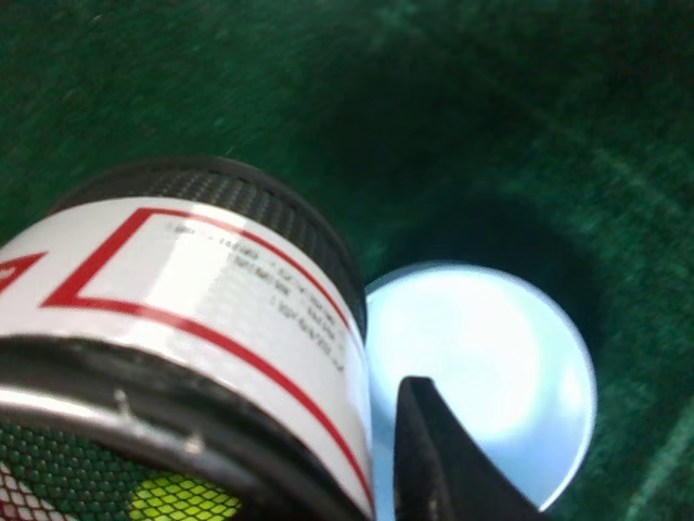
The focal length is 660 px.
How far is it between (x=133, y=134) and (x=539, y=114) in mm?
183

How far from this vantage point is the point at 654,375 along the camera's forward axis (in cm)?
31.8

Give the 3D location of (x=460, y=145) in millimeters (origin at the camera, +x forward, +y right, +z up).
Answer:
(302, 52, 51)

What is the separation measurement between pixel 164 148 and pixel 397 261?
0.388 feet

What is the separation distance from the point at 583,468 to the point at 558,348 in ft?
0.257

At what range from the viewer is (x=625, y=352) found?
12.45 inches

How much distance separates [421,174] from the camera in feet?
0.994

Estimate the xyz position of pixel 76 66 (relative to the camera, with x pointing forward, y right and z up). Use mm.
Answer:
(295, -119, 84)

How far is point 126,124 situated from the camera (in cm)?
29.9

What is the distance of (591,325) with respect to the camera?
314 mm

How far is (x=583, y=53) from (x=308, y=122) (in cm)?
12.7

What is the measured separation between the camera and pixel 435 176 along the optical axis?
0.303 m

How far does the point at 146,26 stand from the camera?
0.961 ft

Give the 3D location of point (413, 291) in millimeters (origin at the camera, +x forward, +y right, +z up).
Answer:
(303, 31, -16)

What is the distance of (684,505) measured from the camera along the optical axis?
1.074ft

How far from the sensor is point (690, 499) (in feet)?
1.073

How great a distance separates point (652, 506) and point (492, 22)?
0.801ft

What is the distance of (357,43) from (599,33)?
10.8 cm
